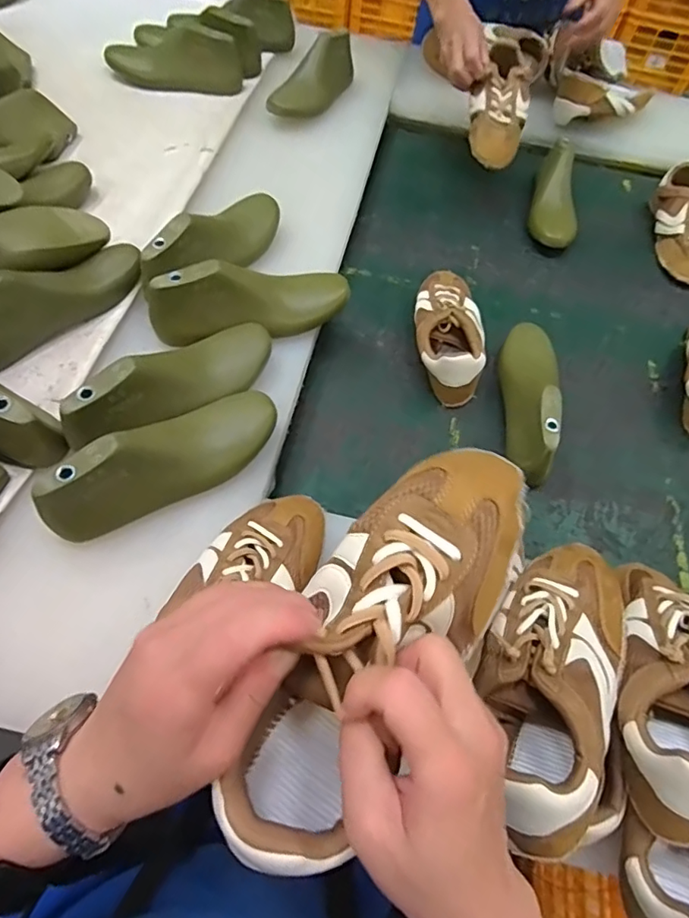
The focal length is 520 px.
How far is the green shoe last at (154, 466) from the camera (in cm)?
50.3
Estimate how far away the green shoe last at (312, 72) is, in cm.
90.7
